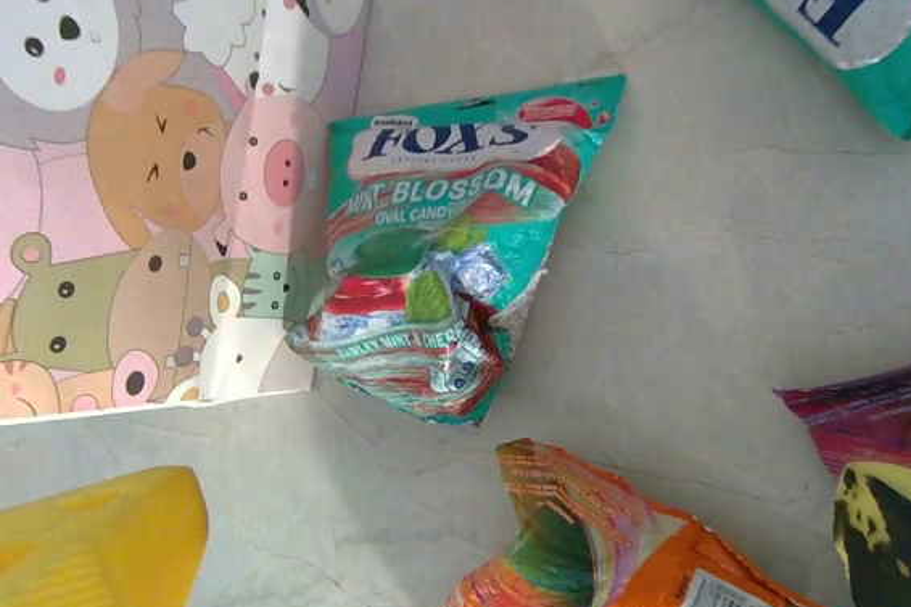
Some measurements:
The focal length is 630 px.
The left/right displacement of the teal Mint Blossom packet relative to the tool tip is 2.3 cm left.
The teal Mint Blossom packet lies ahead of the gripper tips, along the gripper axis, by 11.9 cm.
